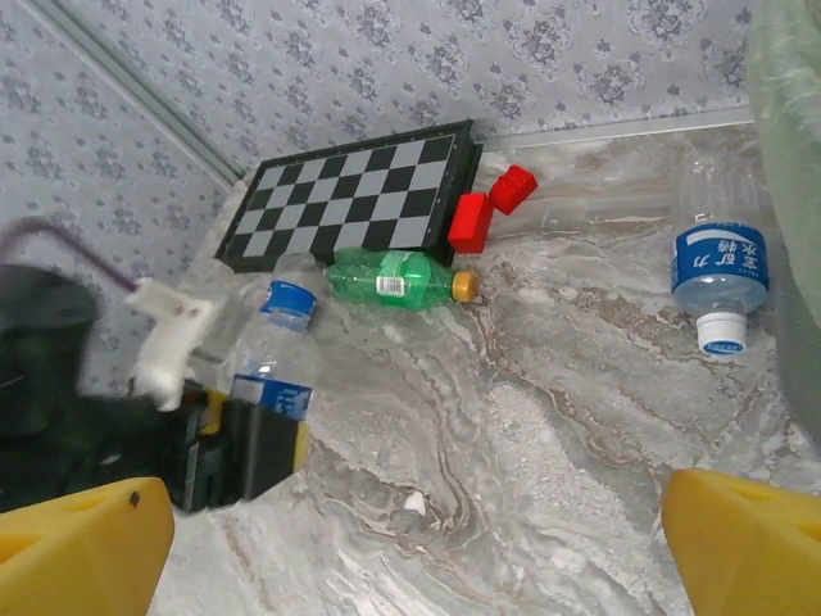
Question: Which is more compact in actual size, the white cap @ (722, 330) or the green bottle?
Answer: the white cap

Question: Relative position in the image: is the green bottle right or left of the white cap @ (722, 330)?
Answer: left

